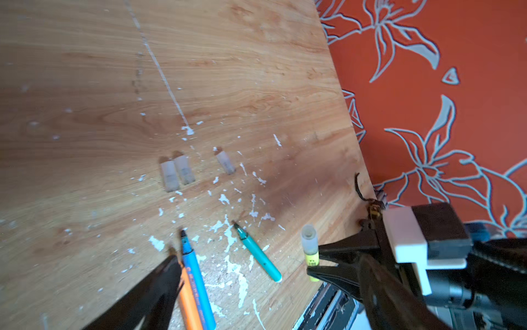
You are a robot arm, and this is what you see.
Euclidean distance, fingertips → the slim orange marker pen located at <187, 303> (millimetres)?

Roughly 186 mm.

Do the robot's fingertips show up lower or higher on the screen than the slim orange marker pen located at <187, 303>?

Higher.

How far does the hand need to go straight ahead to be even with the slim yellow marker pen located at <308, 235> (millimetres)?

Roughly 65 mm.

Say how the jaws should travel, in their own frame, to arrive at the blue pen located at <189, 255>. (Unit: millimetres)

Left: 94 mm, down: 112 mm and forward: 93 mm.

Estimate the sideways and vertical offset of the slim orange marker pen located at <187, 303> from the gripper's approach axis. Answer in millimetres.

Left: 92 mm and down: 149 mm.

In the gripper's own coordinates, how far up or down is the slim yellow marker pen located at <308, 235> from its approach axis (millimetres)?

Down: 52 mm.

